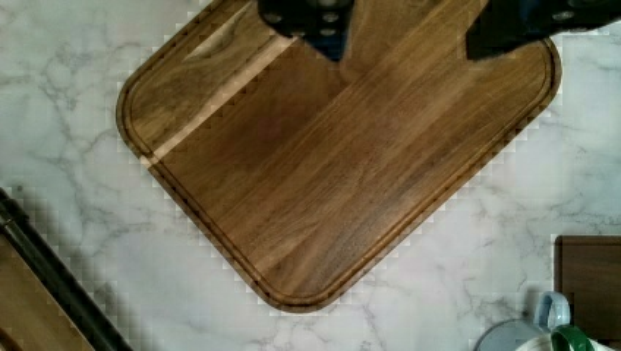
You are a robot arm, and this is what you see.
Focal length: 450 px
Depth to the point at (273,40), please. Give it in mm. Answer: 474 mm
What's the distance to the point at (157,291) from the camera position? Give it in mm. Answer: 461 mm
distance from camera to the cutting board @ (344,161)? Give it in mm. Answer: 453 mm
